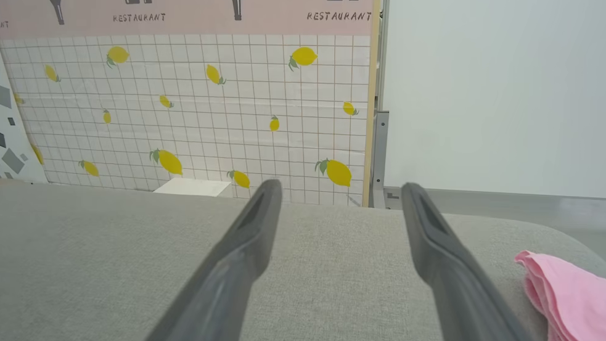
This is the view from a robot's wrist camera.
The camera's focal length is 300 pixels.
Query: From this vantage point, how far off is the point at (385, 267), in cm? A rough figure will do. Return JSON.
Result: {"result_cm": 33}
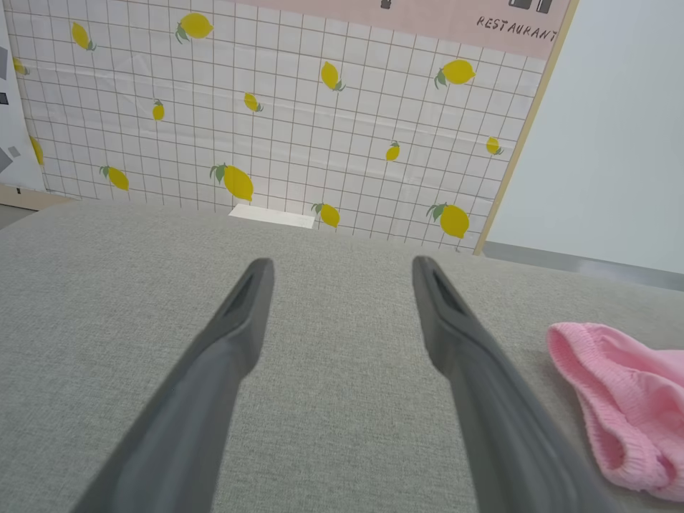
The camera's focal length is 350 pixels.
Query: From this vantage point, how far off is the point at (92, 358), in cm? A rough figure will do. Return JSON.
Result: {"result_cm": 22}
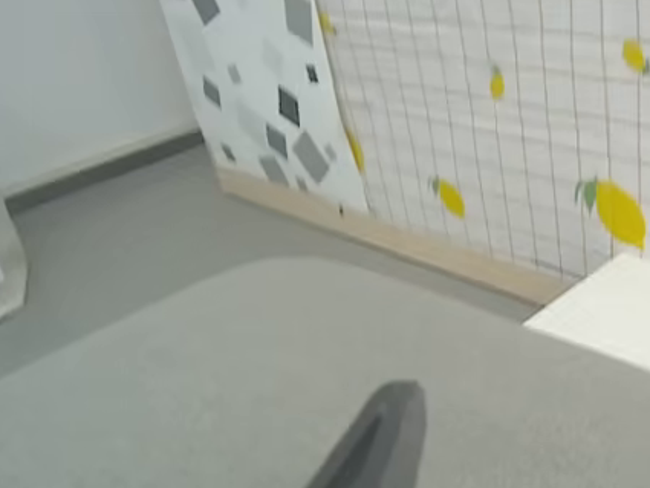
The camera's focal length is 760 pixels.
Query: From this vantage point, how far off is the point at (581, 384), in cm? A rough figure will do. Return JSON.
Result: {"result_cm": 44}
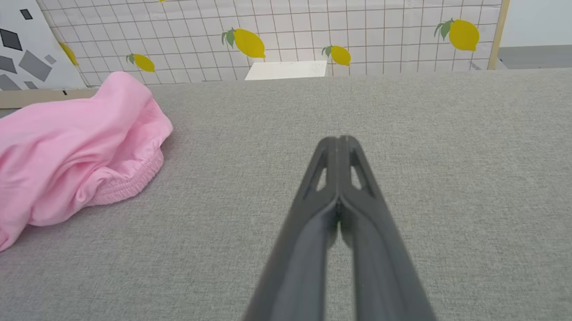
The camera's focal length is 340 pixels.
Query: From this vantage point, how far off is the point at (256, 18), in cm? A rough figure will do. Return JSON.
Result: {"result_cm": 87}
